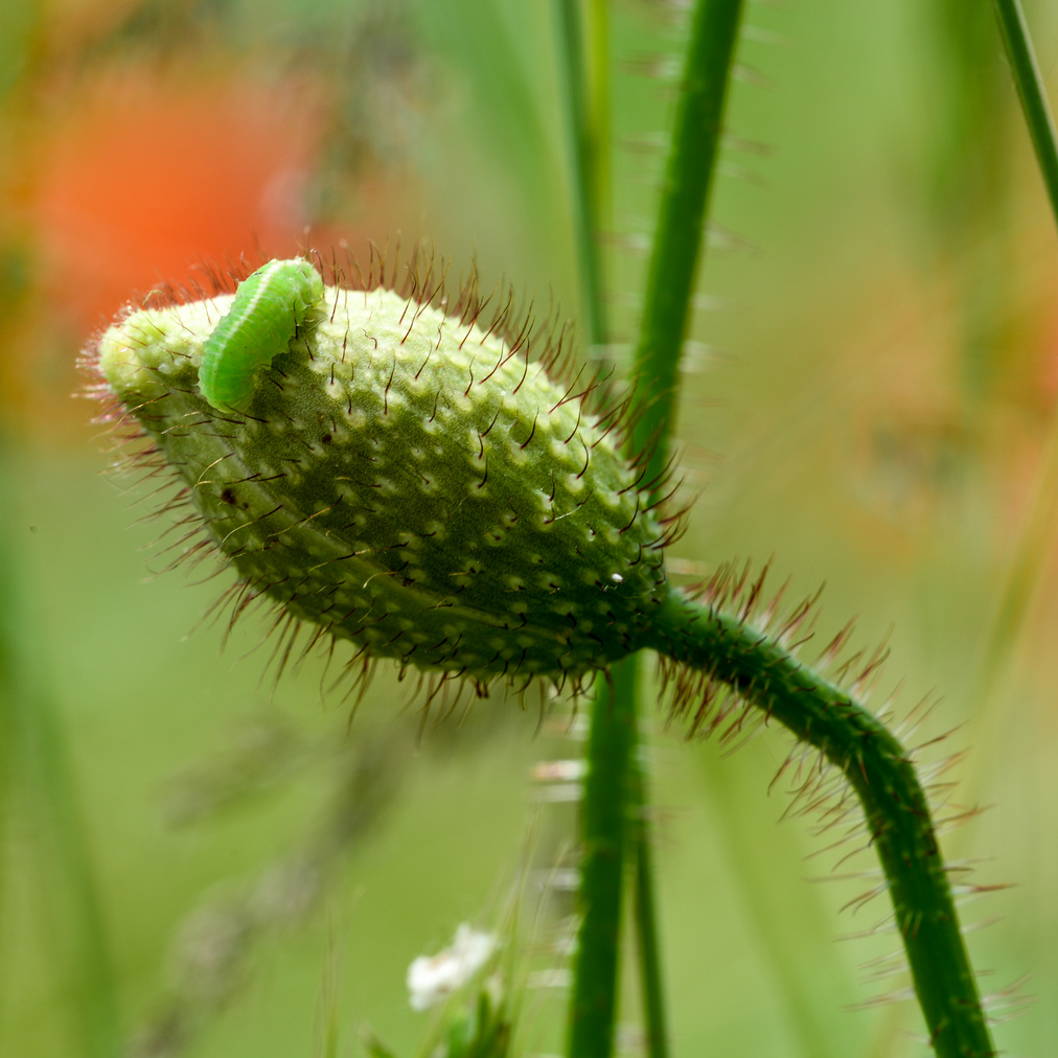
Along the viewing direction, how far away is the blurred red poppy flower at column 167, row 183? Answer: Depth: 390 millimeters.
Along the viewing direction, how far away is the surface at column 882, row 780? Answer: Depth: 111 millimeters.
Along the viewing direction, how far away is the surface at column 415, row 470? Answer: Depth: 106 millimeters.
Along the viewing direction, how far away is the surface at column 519, row 493? Answer: Depth: 108 millimeters.
Along the viewing direction, how far away is the surface at column 524, row 570? Answer: Depth: 108 millimeters.
Estimate the distance that separates the blurred red poppy flower at column 167, row 183 and the surface at column 519, row 493. Answer: The distance is about 307 millimeters.
How far apart are the surface at column 415, row 470 and the surface at column 882, row 780 in real space, point to point? Answer: 29 millimeters
